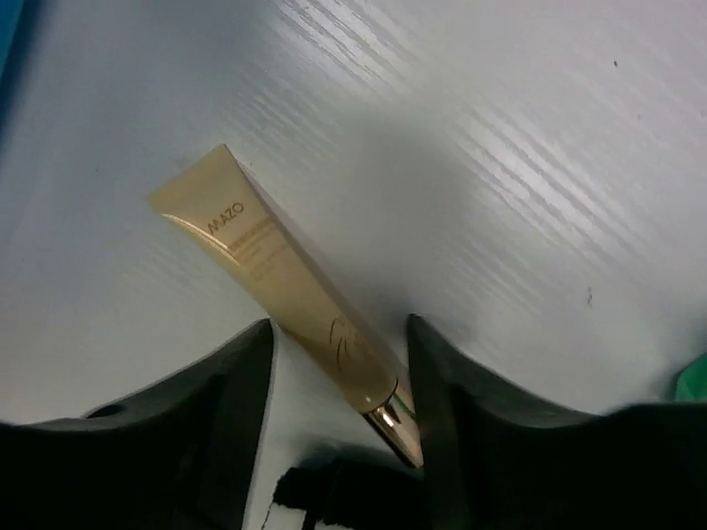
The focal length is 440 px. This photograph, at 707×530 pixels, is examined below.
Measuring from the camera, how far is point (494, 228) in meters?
0.142

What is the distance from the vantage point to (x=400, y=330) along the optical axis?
0.158 meters

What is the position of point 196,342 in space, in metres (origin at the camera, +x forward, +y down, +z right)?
(0.174, 0.030, -0.064)

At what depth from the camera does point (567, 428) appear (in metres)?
0.042

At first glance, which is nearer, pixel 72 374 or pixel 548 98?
pixel 548 98

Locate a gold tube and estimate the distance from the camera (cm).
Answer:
[277,277], 14.2 cm

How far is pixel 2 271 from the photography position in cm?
17.4

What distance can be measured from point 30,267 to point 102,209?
1.77 inches

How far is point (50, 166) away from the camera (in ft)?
0.503

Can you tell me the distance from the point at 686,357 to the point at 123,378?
217mm

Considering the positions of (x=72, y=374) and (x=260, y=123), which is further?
(x=72, y=374)

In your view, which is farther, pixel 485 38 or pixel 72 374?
pixel 72 374

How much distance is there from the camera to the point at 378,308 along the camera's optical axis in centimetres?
15.7

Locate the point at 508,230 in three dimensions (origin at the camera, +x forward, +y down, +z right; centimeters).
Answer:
(14.2, -1.2, 5.0)

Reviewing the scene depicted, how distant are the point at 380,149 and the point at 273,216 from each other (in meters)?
0.041

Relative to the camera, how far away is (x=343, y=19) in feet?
0.412

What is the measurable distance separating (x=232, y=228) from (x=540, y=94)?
3.99 inches

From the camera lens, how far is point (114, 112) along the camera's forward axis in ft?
0.470
